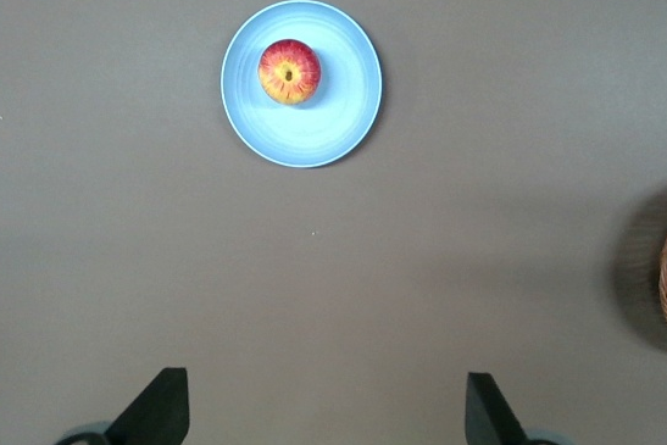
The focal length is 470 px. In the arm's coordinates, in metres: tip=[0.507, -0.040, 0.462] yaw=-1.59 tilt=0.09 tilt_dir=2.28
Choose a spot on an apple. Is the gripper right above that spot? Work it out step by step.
Apple: pixel (289, 68)
Spot straight below the gripper: (374, 214)
Error right in the picture ≈ -0.091 m
Error up in the picture ≈ 0.178 m
Picture right, in the arm's axes = (cos(yaw), sin(yaw)) = (cos(-1.59), sin(-1.59)) = (-0.019, -1.000)
Picture up, in the arm's axes = (-sin(yaw), cos(yaw)) = (1.000, -0.019)
Move = error right × picture right + error up × picture up = -0.091 × (-0.019, -1.000) + 0.178 × (1.000, -0.019) = (0.180, 0.088) m
Target = tip + move = (0.507, -0.040) + (0.180, 0.088) = (0.687, 0.048) m
Length of the move = √(0.180² + 0.088²) = 0.200 m
Lined up (within 0.02 m)? 0.200 ≥ 0.02, so no
